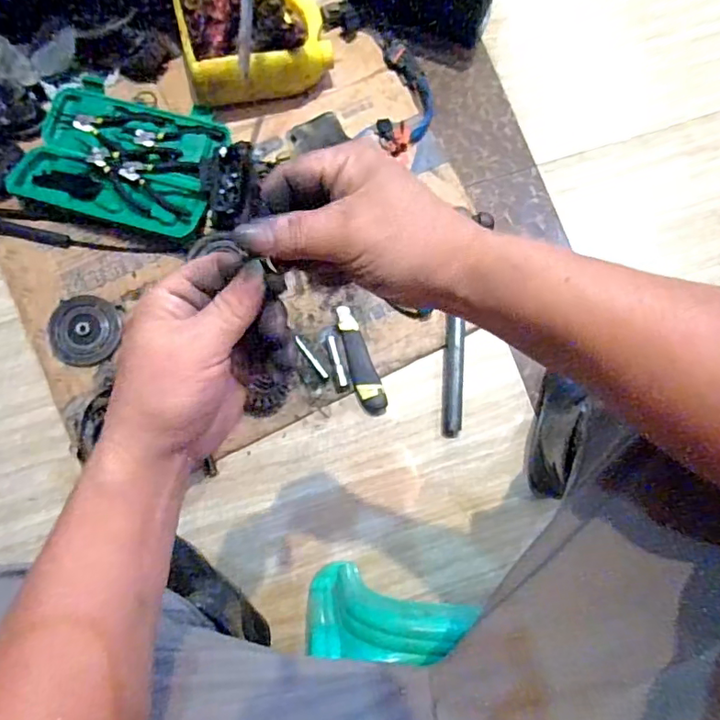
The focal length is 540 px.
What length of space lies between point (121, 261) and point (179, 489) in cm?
65.2

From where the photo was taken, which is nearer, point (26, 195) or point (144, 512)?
point (144, 512)

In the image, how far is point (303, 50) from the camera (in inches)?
32.54

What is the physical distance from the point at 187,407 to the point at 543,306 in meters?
0.186

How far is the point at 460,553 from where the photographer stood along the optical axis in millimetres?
757

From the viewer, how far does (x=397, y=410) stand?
2.607 ft

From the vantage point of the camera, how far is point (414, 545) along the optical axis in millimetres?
764

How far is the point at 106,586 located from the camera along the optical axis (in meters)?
0.263

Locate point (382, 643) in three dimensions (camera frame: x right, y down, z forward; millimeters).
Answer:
(23, 284, 539)

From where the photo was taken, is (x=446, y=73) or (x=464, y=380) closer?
(x=464, y=380)

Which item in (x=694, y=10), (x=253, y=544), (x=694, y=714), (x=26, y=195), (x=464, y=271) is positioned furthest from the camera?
(x=694, y=10)

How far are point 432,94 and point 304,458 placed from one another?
2.115 feet

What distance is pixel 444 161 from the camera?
88.1 cm

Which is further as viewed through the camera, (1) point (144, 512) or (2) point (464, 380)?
(2) point (464, 380)

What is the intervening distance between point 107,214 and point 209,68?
0.875ft

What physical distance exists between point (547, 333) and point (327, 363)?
0.537 meters

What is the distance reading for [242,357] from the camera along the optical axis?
76.8 centimetres

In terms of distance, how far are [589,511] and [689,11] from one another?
1217 millimetres

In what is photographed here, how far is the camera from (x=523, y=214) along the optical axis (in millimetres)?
882

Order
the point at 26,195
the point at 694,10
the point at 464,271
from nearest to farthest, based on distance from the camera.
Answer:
the point at 464,271 → the point at 26,195 → the point at 694,10

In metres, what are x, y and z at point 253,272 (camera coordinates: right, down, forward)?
(-0.056, -0.046, 0.280)

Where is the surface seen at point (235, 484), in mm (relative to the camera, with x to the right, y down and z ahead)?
(-178, 178, 768)

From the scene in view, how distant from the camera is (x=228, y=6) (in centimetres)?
78.9
